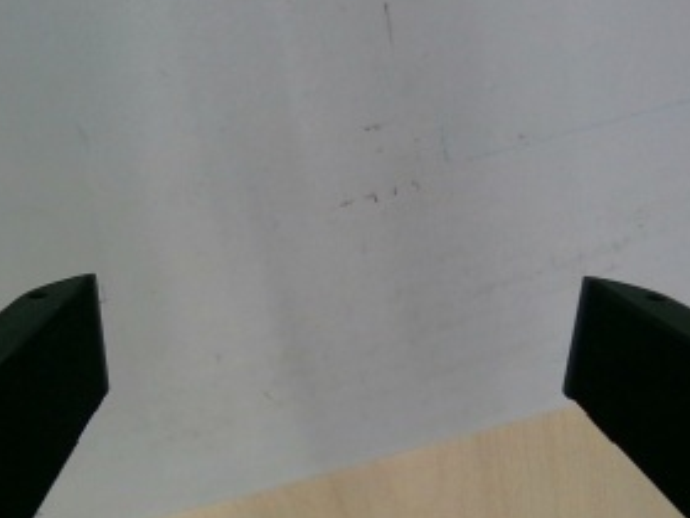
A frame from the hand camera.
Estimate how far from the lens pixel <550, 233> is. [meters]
0.239m
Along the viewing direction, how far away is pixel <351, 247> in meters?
0.223m
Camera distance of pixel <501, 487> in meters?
0.272m
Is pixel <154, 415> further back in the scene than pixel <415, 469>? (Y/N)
N
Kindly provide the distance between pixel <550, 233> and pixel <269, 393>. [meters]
0.138m
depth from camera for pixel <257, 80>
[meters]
0.204m
